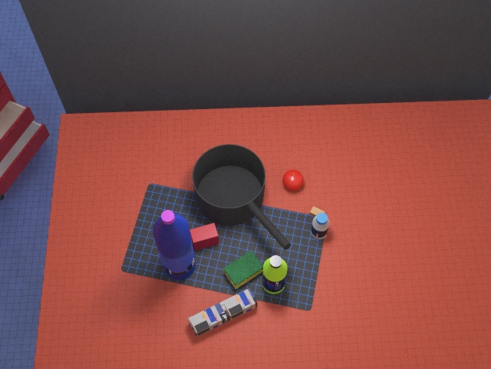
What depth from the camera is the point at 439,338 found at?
173.7cm

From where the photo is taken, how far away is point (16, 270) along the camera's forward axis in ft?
9.235

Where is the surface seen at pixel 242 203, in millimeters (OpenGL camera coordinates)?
(-10, -53, -1915)

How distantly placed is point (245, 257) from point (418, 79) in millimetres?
801

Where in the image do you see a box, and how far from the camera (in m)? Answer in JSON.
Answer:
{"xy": [222, 312], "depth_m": 1.730}

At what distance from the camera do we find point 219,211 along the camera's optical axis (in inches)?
71.09

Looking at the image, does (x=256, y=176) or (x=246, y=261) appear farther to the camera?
(x=256, y=176)

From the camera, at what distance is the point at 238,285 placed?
70.39 inches

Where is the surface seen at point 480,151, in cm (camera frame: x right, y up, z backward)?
(69.9, 9.7, -200.0)

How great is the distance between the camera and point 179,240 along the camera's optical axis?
1604mm

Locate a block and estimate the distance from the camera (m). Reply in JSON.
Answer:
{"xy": [204, 236], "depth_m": 1.812}

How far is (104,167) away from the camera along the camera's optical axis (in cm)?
197.7

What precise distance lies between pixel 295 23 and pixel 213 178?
1.621 feet

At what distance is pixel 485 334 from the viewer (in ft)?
5.713

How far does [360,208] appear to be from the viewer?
1.913m

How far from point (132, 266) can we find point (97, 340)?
215 mm

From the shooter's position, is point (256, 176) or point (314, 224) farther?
point (256, 176)

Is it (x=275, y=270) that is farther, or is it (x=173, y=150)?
(x=173, y=150)

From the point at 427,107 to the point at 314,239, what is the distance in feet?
1.897
